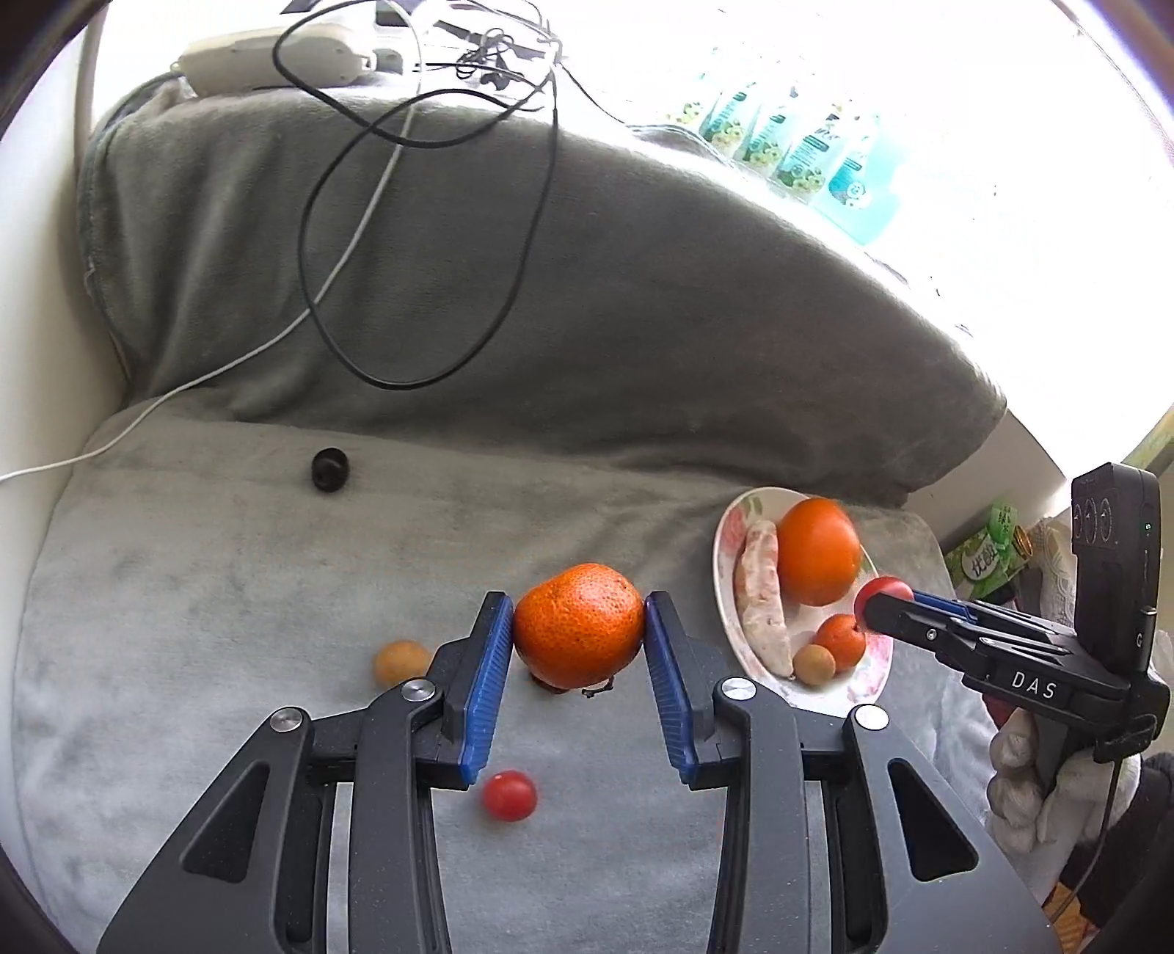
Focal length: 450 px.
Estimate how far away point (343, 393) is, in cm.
27.4
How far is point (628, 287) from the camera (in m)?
0.234
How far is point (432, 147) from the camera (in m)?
0.150
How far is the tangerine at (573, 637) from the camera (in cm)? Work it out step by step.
Actual size ≈ 3.6 cm
Edge pixels: (524, 664), (643, 599)
Size in the image = √((643 − 524)² + (664 − 599)²) = 136 px
Depth = focal length × actual size ÷ size in the image = 450 × 3.6 ÷ 136 = 11.9 cm
